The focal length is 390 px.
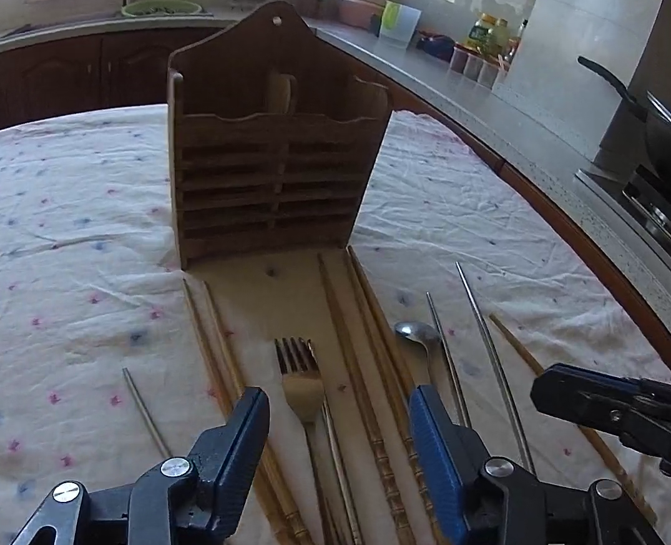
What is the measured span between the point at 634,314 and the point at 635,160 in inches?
21.30

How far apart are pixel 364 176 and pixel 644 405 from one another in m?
0.236

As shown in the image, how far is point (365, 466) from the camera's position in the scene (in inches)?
7.49

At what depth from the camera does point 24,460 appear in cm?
13.5

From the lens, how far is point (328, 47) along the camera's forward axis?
0.259 meters

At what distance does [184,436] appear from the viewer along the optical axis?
178 millimetres

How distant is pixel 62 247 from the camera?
0.825 ft

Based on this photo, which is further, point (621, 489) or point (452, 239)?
point (452, 239)

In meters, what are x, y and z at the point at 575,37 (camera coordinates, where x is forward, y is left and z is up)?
(0.651, -0.559, 0.567)

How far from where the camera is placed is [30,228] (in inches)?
10.12

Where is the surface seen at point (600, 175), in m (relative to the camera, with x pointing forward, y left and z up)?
(0.621, -0.528, 0.203)

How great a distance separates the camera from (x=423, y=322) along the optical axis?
0.284m

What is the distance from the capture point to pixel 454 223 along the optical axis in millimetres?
406

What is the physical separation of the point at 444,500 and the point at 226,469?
0.051m

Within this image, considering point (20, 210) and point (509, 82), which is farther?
point (509, 82)

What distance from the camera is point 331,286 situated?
0.936ft

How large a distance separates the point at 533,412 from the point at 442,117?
23.70 inches

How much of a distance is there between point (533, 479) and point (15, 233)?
14.83 inches

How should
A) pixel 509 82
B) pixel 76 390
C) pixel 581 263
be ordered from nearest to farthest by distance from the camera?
pixel 76 390 < pixel 581 263 < pixel 509 82

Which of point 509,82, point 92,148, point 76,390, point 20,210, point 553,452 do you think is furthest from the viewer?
point 509,82

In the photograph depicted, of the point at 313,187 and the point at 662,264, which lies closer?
the point at 313,187

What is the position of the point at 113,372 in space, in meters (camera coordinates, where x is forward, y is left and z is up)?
(0.193, 0.130, -0.056)

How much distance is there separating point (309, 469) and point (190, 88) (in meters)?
0.248
